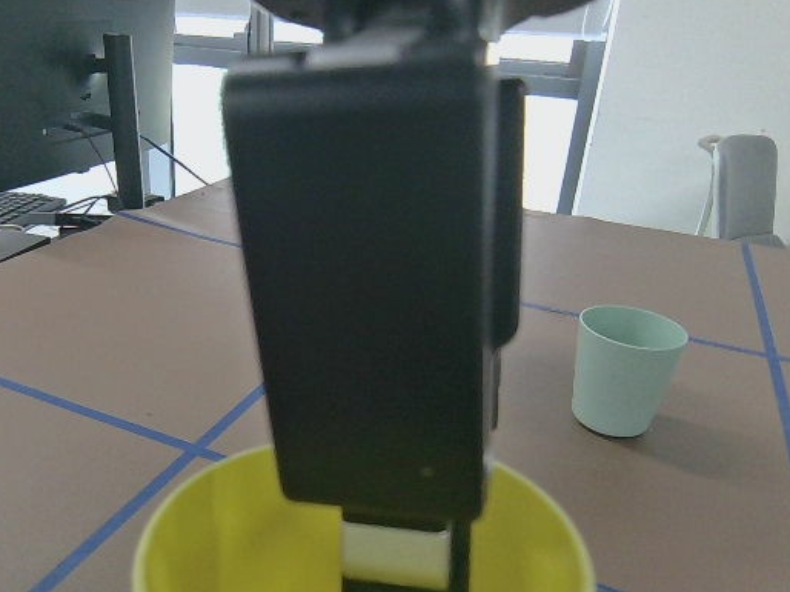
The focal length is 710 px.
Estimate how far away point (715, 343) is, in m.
0.71
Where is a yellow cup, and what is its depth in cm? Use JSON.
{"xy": [237, 568], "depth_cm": 14.3}
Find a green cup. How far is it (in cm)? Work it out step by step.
Position in the image: (606, 392)
Opposite edges: (622, 435), (636, 308)
Span in pixels = sqrt((636 - 622)**2 + (435 - 308)**2) = 128 px
True span ~ 10.1 cm
Depth = focal length * true span / span in pixels = 710 * 10.1 / 128 = 56.0 cm
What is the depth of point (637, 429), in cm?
54.5
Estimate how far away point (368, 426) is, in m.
0.09
